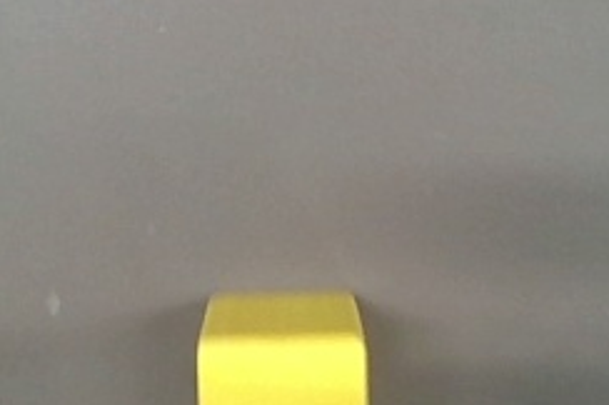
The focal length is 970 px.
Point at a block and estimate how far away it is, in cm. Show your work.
Pixel: (280, 356)
Edges: (198, 400), (365, 395)
Span in the image = √((365 − 198)² + (400 − 395)²) = 167 px
Real span ≈ 4.8 cm
Depth = focal length × real span ÷ span in the image = 970 × 4.8 ÷ 167 = 27.9 cm
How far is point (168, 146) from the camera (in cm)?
32.7
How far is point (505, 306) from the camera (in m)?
0.33
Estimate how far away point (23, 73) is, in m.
0.33
